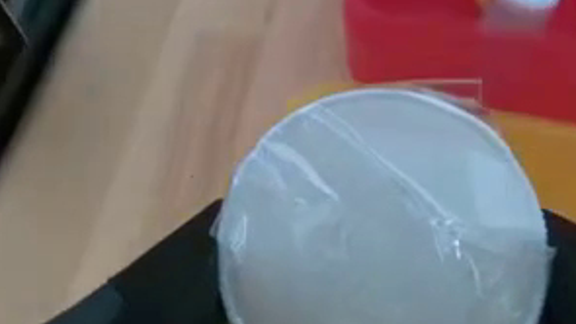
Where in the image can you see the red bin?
(416, 4)

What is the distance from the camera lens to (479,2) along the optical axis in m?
0.31

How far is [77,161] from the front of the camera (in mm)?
277

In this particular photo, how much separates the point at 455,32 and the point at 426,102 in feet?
0.50

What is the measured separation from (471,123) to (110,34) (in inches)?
9.98

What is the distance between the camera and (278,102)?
291 millimetres

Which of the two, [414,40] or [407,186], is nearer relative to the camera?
[407,186]

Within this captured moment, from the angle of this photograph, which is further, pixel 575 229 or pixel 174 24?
pixel 174 24

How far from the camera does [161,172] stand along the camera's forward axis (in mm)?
275

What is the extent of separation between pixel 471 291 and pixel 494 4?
0.19 m

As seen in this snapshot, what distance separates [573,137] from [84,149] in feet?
0.65

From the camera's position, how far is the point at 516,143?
216 millimetres

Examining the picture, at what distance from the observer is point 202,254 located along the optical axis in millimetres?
83

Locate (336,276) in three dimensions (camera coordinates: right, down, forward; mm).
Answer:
(7, 15, 85)

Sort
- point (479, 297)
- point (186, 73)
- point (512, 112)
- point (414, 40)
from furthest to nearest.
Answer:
1. point (186, 73)
2. point (512, 112)
3. point (414, 40)
4. point (479, 297)

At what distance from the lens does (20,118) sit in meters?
0.29

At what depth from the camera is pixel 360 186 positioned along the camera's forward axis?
87 mm

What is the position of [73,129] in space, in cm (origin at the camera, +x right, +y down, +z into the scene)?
(-9.5, -1.5, 28.4)
